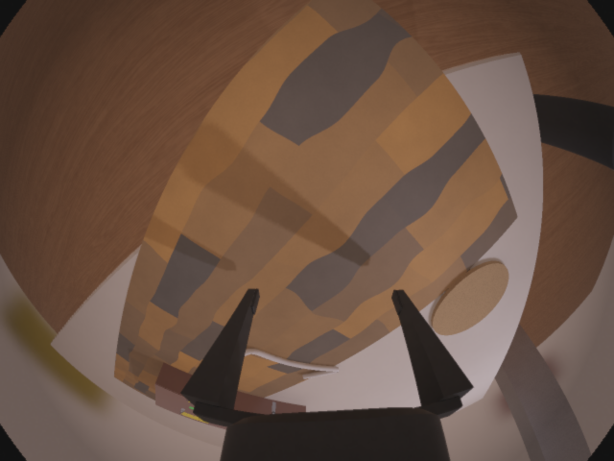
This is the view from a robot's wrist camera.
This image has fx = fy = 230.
Okay, the coaster at <470, 298> versus the point at <213, 16>: which one's closer to the camera?
The coaster at <470, 298>
So how far away from us is the point at <145, 73> in this picture, in cm?
Around 60.0 cm
dist the coaster at <470, 298> to the point at <339, 295>, in cm?
Around 12.7 cm
How far away does the point at <299, 91> sit from the point where this was shot, in cm?
Around 9.5 cm
camera to the point at <371, 69> distance pls
Measure in cm.
Around 8.9 cm
